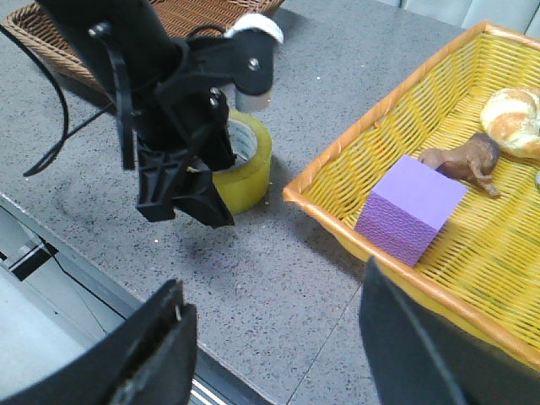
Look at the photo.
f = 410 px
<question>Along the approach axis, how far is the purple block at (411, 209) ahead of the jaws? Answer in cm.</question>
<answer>About 20.3 cm.</answer>
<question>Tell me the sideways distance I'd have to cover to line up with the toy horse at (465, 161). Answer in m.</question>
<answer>Right by 0.193 m.</answer>
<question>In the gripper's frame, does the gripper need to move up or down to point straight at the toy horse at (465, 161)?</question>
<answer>Down.</answer>
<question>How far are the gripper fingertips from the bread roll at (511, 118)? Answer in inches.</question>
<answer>About 16.7 in.</answer>
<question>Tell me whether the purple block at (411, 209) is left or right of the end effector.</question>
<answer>Right.</answer>
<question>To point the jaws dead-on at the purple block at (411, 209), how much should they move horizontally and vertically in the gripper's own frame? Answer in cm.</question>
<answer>Right by 10.8 cm and down by 5.6 cm.</answer>
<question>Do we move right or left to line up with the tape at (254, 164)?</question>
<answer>Left.</answer>
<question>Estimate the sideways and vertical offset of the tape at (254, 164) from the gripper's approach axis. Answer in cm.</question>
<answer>Left by 1.7 cm and down by 4.1 cm.</answer>
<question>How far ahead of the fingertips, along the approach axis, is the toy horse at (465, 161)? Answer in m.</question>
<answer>About 0.307 m.</answer>
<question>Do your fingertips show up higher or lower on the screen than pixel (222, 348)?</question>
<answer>Higher.</answer>
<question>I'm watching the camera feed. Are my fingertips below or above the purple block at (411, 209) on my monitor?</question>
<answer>Below.</answer>
